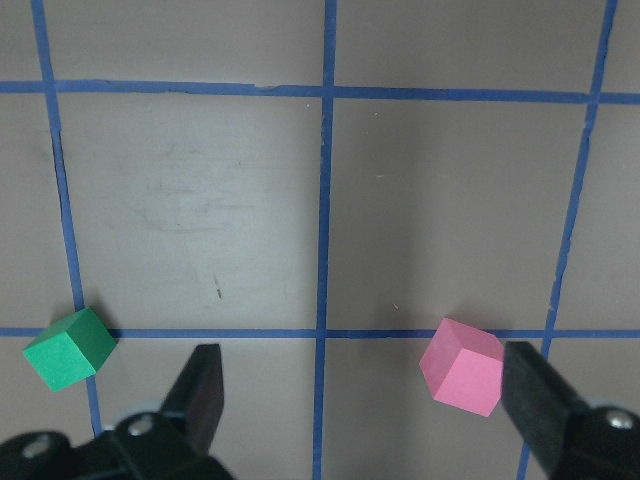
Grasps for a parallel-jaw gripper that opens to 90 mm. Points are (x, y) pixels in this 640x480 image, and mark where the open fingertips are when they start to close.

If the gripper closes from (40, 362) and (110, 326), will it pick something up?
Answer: Yes

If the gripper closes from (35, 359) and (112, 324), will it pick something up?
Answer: Yes

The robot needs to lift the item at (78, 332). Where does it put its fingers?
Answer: [[52, 305], [91, 383]]

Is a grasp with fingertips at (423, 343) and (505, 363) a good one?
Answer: Yes

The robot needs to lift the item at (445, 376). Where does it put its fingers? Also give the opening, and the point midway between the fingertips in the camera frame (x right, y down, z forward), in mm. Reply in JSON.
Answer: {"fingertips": [[423, 355], [501, 377]], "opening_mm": 85, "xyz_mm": [133, 127, 463]}

